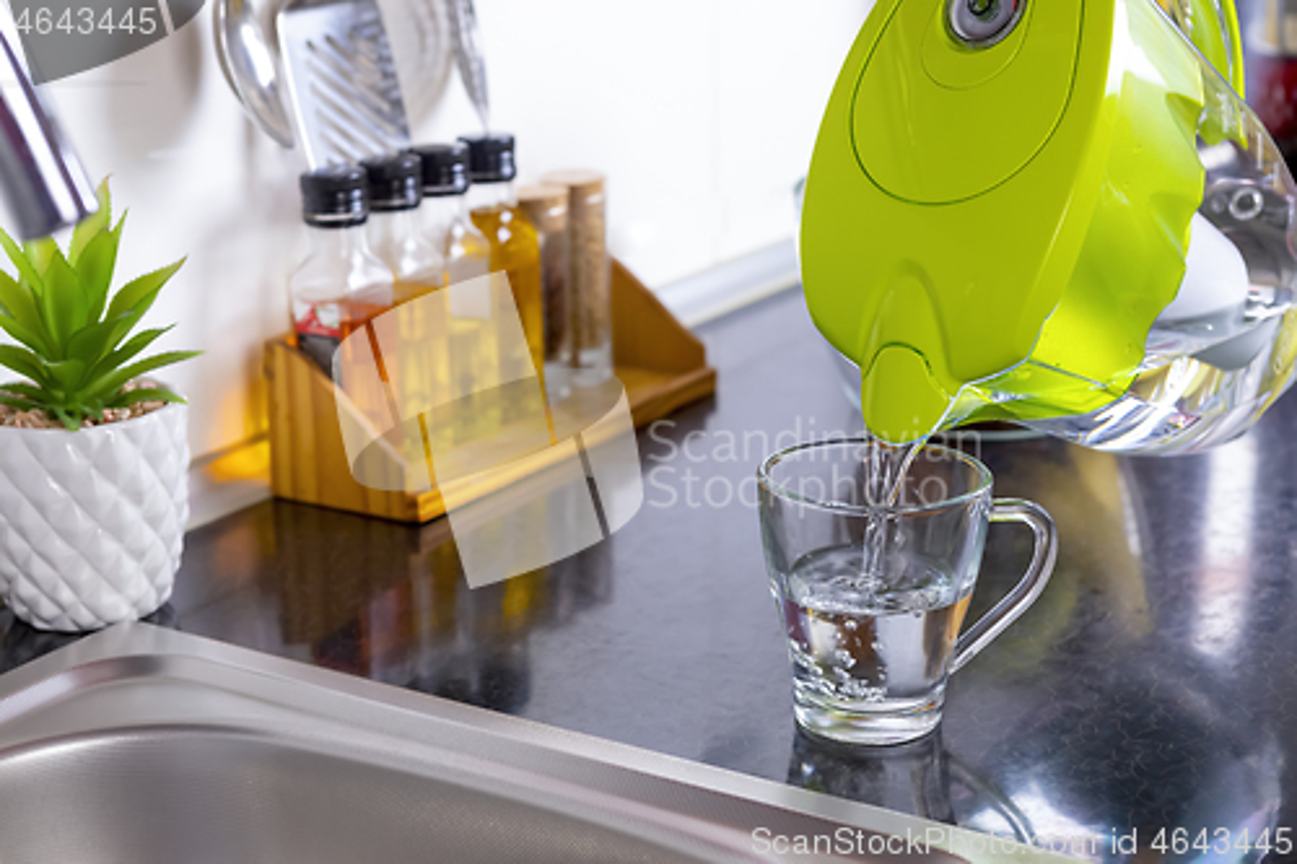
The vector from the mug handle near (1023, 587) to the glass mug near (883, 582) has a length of 54 millimeters.
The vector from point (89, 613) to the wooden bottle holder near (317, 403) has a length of 150 millimeters.
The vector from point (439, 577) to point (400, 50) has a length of 266 millimeters.
